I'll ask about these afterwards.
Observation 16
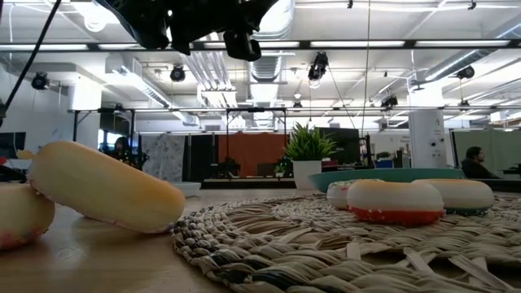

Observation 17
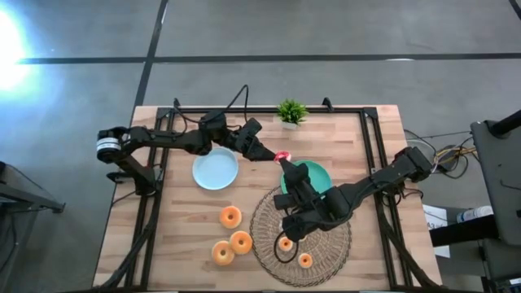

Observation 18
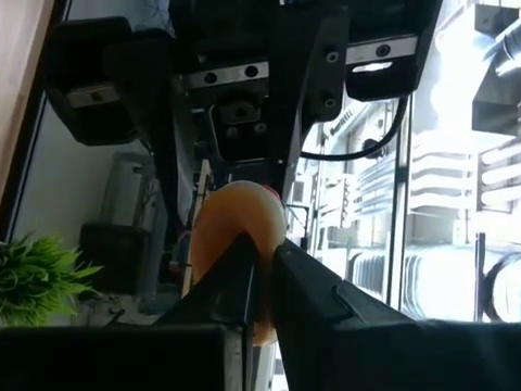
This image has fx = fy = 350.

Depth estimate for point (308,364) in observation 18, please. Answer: 72 mm
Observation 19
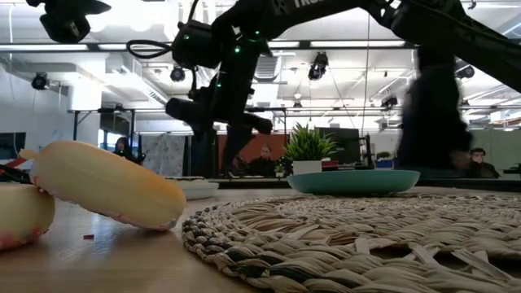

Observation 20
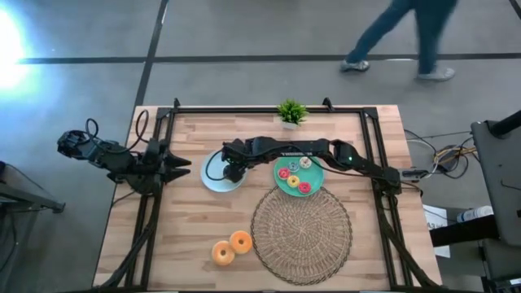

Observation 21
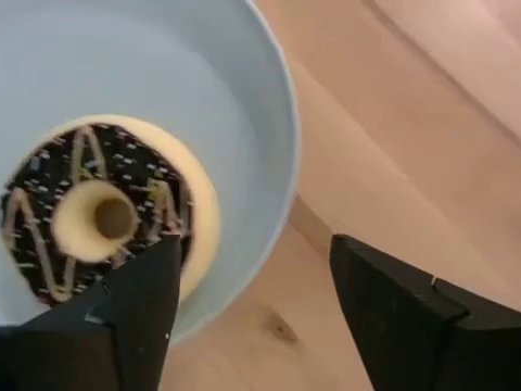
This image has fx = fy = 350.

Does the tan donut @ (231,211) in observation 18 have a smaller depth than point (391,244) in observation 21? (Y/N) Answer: Y
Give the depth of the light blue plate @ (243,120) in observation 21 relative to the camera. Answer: 161 mm
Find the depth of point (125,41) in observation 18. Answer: 153 mm
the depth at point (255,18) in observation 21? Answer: 150 mm
